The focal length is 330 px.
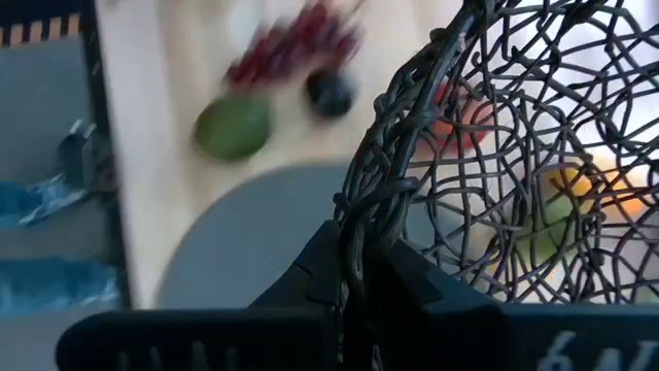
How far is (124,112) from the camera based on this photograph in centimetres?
37.0

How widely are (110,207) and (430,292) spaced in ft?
1.274

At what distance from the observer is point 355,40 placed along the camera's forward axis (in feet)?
1.275

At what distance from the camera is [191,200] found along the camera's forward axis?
36.6cm

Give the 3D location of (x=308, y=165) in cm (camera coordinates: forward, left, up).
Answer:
(37.0, 2.3, 2.3)

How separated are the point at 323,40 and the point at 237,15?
118 mm

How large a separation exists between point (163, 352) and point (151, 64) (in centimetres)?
42.0

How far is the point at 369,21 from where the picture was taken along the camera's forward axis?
1.323ft

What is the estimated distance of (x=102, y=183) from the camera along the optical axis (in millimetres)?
333

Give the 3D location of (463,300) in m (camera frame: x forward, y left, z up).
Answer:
(0.062, -0.025, -0.021)

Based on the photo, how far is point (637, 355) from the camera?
0.121 feet

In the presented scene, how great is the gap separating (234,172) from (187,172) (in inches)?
1.97

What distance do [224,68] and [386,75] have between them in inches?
7.38

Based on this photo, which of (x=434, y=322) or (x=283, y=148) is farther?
(x=283, y=148)

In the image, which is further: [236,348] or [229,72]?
[229,72]

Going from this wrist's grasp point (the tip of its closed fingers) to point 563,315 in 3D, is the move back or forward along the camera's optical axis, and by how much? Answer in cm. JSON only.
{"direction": "back", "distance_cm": 7.3}

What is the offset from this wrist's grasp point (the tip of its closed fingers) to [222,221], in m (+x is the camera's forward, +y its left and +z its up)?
(0.244, 0.122, -0.018)

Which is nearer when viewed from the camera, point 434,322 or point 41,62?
point 434,322

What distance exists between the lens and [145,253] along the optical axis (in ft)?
1.140

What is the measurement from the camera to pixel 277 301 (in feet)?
0.200

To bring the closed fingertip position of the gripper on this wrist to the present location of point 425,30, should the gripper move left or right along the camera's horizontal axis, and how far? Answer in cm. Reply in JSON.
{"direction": "right", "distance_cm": 10.7}

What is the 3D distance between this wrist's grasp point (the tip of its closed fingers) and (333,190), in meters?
0.256

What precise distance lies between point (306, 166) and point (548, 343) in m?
0.338

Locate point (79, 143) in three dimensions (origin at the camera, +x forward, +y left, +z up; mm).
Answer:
(316, 236, 40)

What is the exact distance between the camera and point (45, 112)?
1.206ft
